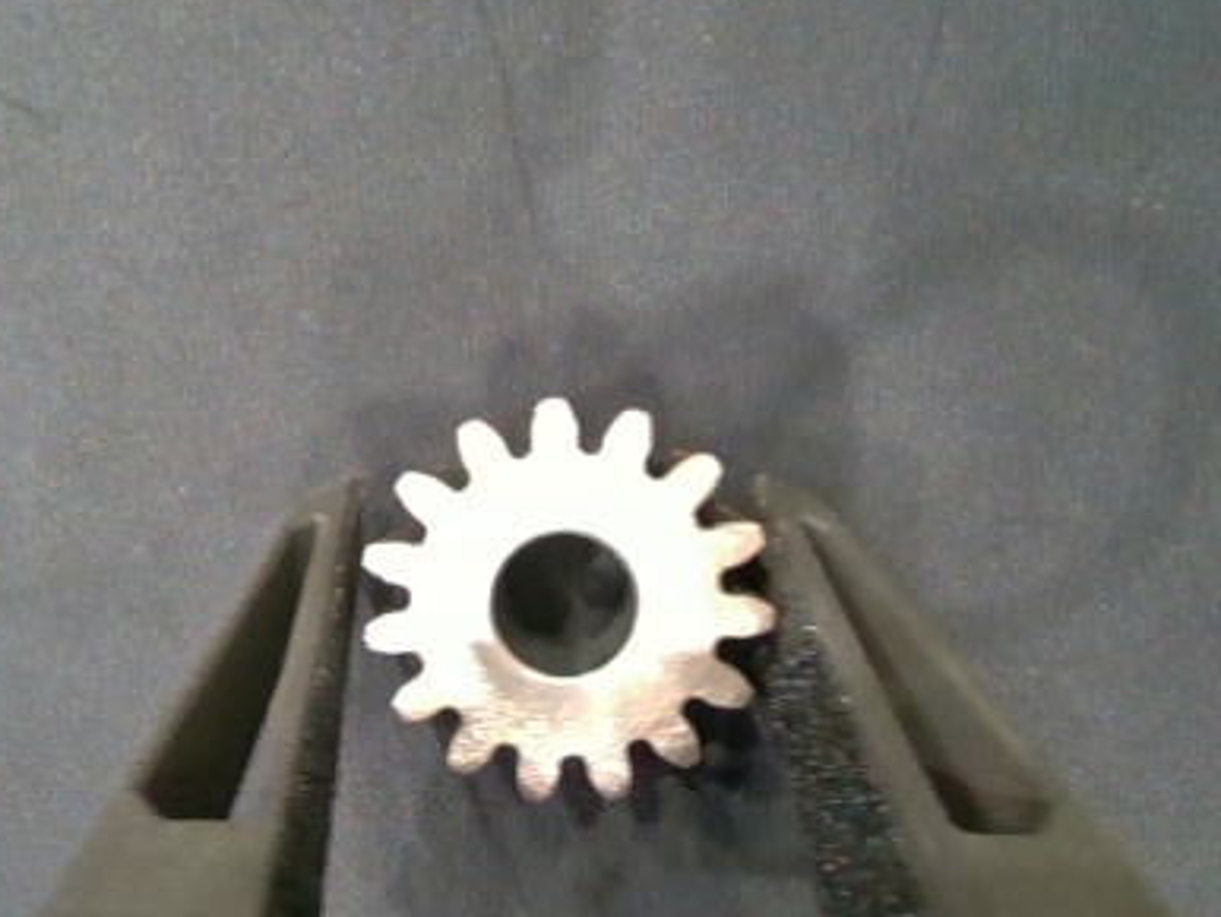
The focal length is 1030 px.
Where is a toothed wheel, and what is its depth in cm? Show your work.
Location: (570, 611)
Edge pixels: (567, 406), (567, 757)
Span in the image = 757 - 406 = 351 px
Real span ≈ 3.9 cm
Distance from the camera = focal length · real span / span in the image = 1030 · 3.9 / 351 = 11.4 cm
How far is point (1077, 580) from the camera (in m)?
0.127
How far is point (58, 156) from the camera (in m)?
0.133
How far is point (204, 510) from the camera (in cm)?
13.6
